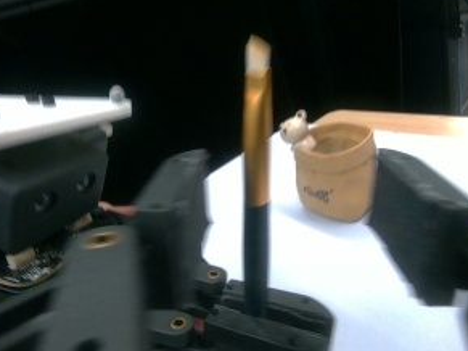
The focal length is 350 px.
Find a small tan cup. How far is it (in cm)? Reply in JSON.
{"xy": [335, 166], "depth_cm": 30.6}
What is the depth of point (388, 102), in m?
1.370
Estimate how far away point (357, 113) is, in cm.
61.8
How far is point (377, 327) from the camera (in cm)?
23.4
